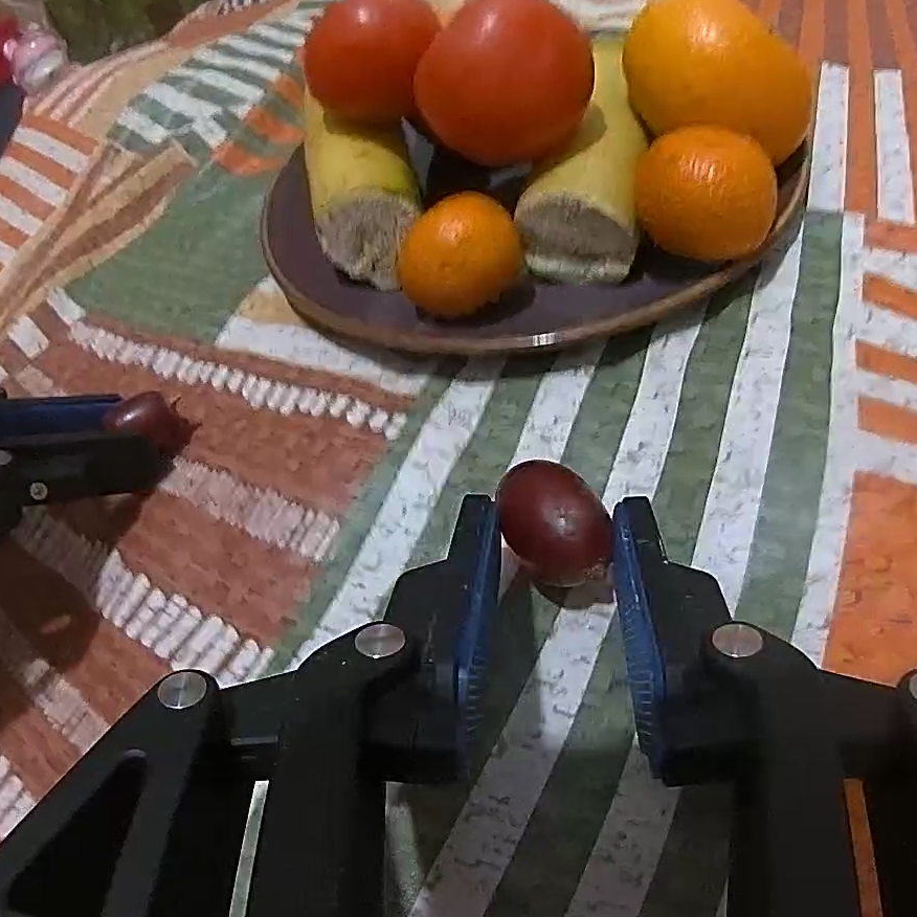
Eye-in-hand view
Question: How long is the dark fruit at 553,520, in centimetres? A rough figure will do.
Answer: Approximately 3 centimetres

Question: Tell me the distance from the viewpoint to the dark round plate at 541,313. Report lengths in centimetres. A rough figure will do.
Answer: Approximately 17 centimetres

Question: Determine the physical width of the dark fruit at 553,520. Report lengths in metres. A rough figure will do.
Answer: Approximately 0.02 metres

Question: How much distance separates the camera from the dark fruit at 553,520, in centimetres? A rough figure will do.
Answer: Approximately 12 centimetres

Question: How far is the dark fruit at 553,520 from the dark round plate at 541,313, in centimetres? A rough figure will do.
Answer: Approximately 7 centimetres

